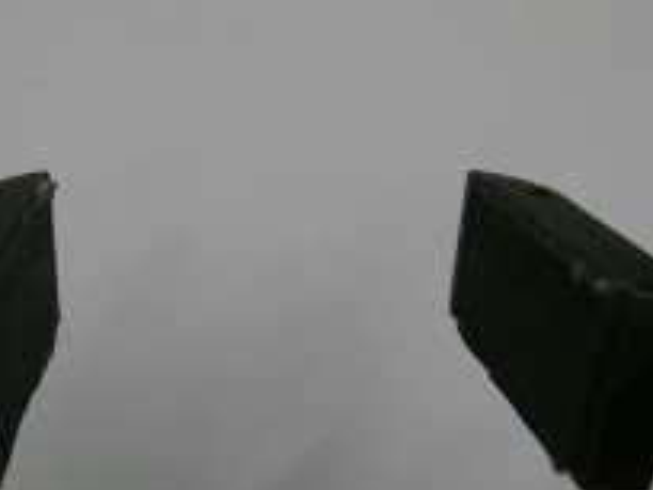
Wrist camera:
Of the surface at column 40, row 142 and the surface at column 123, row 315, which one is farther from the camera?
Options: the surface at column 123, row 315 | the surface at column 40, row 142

the surface at column 40, row 142

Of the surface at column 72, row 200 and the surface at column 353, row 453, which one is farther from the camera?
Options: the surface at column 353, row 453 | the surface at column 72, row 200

the surface at column 72, row 200

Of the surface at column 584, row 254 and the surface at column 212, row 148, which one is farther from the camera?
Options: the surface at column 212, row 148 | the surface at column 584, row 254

the surface at column 212, row 148

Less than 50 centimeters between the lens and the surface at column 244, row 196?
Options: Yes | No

Yes

